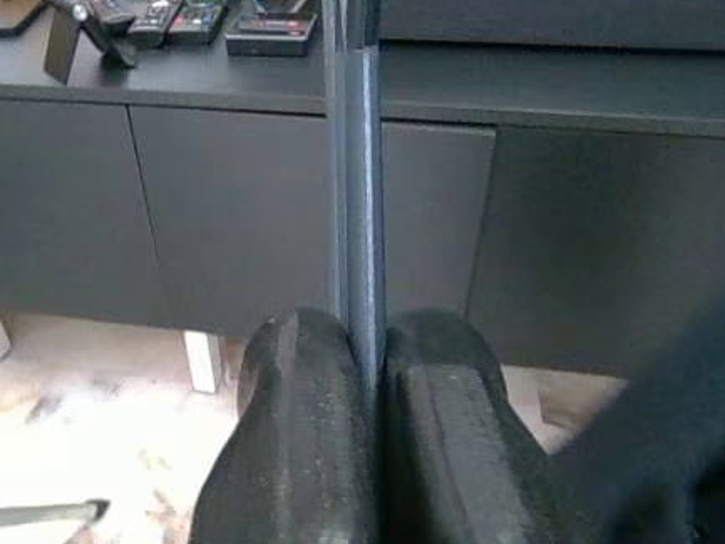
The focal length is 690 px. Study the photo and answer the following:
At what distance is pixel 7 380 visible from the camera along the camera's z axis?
105.1 centimetres

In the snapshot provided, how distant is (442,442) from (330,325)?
2.4 cm

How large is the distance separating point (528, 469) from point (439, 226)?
2.121ft

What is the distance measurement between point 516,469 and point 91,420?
3.421ft

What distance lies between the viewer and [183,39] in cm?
76.7

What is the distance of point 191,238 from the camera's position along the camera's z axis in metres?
0.768

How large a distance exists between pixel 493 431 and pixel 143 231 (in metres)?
0.758

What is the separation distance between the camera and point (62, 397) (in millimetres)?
1028

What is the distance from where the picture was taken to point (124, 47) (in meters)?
0.735

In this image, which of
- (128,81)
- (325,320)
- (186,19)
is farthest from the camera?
(186,19)

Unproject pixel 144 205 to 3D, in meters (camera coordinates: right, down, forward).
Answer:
(-0.242, -0.075, 0.749)

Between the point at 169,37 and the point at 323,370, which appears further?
the point at 169,37

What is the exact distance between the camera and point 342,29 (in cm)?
9.5

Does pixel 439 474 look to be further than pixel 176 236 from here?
No

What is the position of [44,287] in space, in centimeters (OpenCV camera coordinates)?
(-40.7, 1.9, 84.7)

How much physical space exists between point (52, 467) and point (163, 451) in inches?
6.16

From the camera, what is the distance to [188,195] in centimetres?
73.2

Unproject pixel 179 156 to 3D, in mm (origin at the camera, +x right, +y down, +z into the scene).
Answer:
(-190, -120, 704)

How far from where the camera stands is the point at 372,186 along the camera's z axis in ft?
0.299

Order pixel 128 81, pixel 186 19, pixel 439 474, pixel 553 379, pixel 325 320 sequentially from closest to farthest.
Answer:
pixel 439 474 → pixel 325 320 → pixel 128 81 → pixel 186 19 → pixel 553 379

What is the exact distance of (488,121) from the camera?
24.86 inches

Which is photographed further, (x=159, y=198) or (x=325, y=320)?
(x=159, y=198)

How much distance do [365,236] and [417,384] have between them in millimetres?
23
